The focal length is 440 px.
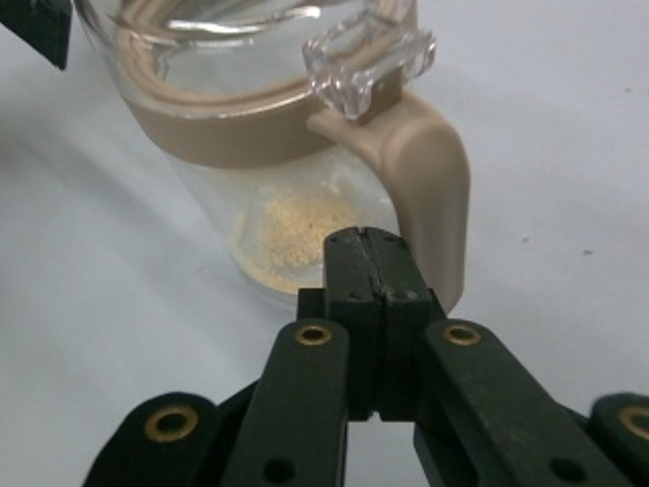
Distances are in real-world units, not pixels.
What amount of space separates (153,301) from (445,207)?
0.442 ft

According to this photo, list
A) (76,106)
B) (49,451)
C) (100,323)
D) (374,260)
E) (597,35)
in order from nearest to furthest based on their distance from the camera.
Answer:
(374,260) → (49,451) → (100,323) → (597,35) → (76,106)

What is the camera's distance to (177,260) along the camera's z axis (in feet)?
0.621

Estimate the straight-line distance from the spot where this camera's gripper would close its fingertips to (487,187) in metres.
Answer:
0.093

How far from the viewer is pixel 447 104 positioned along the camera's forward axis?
0.682 feet

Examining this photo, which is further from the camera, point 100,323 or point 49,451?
point 100,323

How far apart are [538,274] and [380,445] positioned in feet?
0.264

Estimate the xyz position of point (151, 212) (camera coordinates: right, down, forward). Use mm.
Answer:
(-82, -15, 208)

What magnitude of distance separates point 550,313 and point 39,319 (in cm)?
20.1

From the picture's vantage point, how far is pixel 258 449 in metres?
0.048

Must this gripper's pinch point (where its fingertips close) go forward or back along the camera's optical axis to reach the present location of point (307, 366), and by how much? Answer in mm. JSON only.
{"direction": "back", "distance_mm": 49}

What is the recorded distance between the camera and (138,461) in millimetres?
49

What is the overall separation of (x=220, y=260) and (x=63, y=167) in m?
0.120

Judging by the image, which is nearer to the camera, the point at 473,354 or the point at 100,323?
the point at 473,354

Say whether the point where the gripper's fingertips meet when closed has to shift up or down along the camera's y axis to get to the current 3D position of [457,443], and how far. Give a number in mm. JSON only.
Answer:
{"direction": "down", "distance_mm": 23}

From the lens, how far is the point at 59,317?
185 millimetres

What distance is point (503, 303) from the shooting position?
6.01 inches

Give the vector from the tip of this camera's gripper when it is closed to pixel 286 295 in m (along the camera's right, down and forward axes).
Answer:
(-0.023, 0.013, 0.056)

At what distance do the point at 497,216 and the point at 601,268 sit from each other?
1.56 inches

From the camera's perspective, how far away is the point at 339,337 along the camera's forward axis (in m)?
0.070

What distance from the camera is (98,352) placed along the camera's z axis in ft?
0.566

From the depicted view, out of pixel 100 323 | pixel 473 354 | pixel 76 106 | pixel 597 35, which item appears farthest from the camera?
pixel 76 106

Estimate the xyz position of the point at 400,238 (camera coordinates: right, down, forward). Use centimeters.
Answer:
(1.7, -0.1, 9.8)

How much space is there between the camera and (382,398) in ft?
0.254

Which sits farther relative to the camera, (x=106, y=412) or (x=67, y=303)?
(x=67, y=303)

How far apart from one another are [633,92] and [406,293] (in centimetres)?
18.2

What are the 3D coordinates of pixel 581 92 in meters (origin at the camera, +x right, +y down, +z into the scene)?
(0.116, -0.068, 0.197)
